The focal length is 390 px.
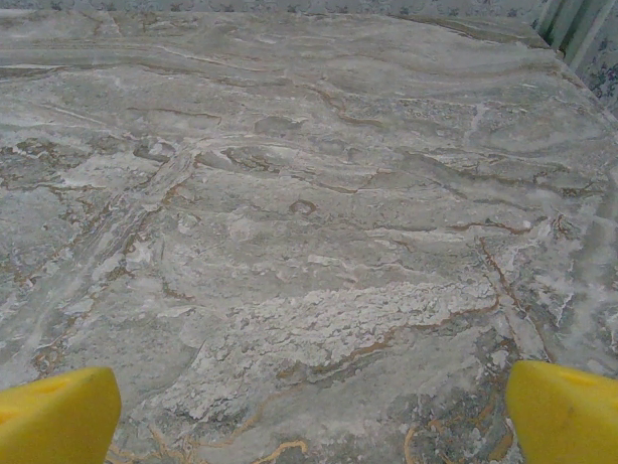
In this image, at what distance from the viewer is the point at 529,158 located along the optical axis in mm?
251

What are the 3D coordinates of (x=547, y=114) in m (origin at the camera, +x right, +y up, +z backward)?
(0.173, 0.086, -0.284)

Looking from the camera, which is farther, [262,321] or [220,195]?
[220,195]

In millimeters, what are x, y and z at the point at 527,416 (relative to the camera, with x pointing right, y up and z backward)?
(49, -41, -87)

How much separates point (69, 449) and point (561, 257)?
0.718 ft

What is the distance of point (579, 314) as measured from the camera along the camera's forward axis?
0.590ft

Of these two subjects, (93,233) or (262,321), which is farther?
(93,233)

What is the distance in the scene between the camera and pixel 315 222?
213 millimetres

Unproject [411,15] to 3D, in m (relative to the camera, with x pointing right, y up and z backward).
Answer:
(0.098, 0.209, -0.376)

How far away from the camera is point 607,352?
0.168m

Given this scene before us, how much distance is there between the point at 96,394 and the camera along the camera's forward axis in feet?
0.282

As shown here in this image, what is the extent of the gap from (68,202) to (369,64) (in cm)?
24.4

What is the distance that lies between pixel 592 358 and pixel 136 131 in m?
0.281

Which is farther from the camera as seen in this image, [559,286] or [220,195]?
[220,195]

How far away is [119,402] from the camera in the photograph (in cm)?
9.6

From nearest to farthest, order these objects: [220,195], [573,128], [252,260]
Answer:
[252,260] < [220,195] < [573,128]

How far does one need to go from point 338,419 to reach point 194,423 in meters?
0.055

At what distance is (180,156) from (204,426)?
0.526ft

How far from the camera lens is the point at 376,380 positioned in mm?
159

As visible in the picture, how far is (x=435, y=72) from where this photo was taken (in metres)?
0.317

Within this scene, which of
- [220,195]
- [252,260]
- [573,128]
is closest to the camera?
[252,260]

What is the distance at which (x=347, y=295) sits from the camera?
0.185 m
